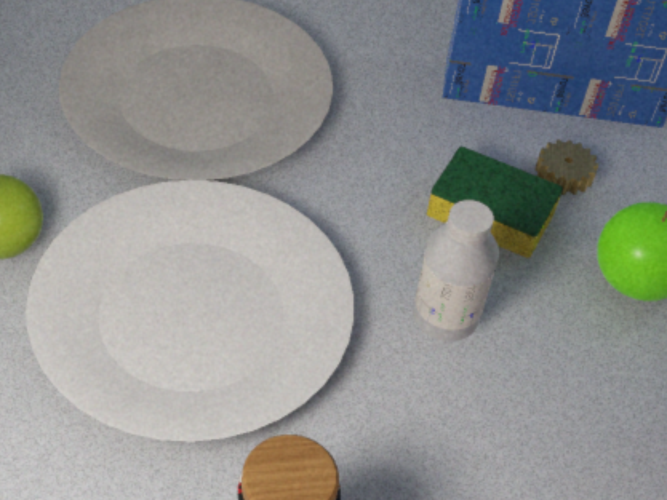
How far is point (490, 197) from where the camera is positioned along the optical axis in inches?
36.08

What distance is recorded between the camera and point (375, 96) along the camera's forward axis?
40.57 inches

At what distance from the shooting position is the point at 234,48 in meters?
1.051

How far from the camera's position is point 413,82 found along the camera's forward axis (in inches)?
41.19

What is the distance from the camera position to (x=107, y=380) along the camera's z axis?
80.5 cm

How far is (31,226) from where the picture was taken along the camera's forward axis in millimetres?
854

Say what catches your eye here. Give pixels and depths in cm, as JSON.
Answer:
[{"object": "gear", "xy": [567, 165], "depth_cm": 96.8}, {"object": "plate", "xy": [189, 310], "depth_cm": 85.8}]

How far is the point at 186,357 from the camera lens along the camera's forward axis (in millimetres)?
831

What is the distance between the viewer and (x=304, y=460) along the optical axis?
65.4 centimetres
